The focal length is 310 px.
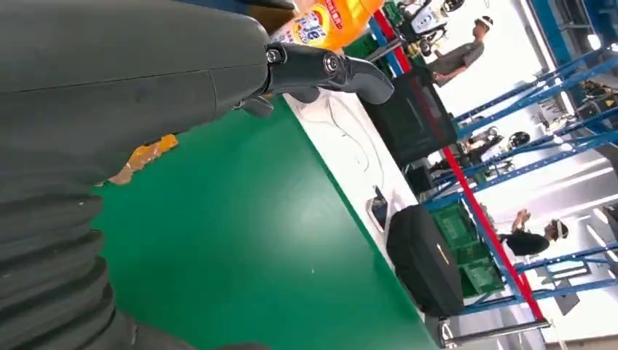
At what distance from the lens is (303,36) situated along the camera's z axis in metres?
0.48

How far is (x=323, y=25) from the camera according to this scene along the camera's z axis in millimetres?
473

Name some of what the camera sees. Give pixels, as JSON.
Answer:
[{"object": "black case", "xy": [423, 255]}]

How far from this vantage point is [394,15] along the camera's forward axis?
3702 mm
